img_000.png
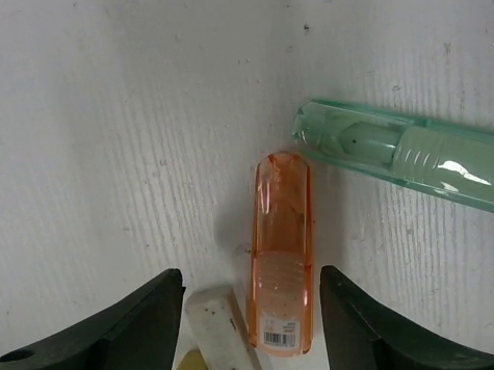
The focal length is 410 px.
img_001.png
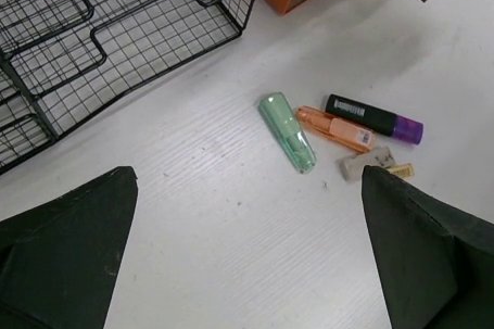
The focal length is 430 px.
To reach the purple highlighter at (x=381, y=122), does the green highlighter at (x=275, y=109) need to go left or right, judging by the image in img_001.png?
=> Right.
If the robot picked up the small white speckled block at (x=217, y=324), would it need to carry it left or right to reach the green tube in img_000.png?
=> Right.
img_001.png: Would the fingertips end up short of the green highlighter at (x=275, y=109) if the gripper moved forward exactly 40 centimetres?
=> No.
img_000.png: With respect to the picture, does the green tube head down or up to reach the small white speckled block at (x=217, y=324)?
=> Down.
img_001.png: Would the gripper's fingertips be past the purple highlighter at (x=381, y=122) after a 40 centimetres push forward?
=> Yes.
